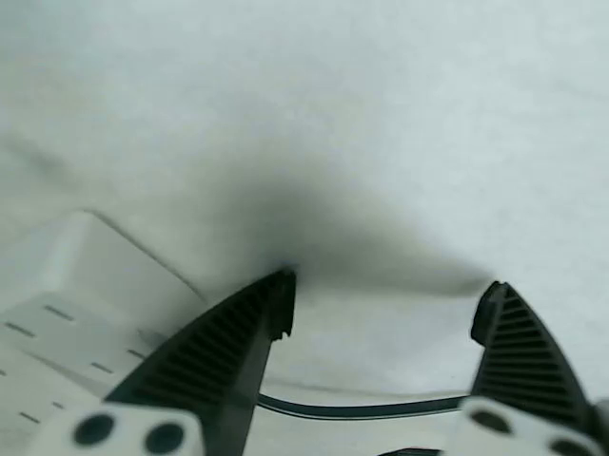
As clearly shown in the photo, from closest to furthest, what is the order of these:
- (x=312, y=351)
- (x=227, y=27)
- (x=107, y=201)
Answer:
(x=227, y=27) < (x=107, y=201) < (x=312, y=351)

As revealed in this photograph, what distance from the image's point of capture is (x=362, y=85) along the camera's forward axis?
0.286 feet

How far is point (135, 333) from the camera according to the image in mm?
118

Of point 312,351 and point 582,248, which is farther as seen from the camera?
point 312,351

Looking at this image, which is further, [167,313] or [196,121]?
[167,313]

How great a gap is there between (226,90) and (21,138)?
0.166ft

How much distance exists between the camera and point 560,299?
0.142 metres

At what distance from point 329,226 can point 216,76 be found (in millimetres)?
50

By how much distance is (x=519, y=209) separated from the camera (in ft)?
0.370

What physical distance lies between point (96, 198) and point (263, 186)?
44 millimetres

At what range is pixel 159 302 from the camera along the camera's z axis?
0.127 meters

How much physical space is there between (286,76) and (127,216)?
0.198 feet

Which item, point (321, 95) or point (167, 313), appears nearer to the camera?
point (321, 95)

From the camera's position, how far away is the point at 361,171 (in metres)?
0.104

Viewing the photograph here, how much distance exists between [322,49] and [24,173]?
0.258ft

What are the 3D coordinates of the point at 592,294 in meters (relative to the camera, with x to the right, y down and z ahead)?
(0.094, 0.023, 0.139)

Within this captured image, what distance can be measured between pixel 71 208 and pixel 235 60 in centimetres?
6.4

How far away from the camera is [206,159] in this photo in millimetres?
103

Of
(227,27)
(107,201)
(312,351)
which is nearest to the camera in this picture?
(227,27)

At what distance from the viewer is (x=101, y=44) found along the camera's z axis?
8.3 centimetres

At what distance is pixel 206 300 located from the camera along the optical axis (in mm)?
147

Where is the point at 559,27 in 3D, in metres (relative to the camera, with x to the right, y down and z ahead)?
(0.047, -0.035, 0.078)

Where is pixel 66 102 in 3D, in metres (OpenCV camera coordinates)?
(-0.050, -0.026, 0.093)
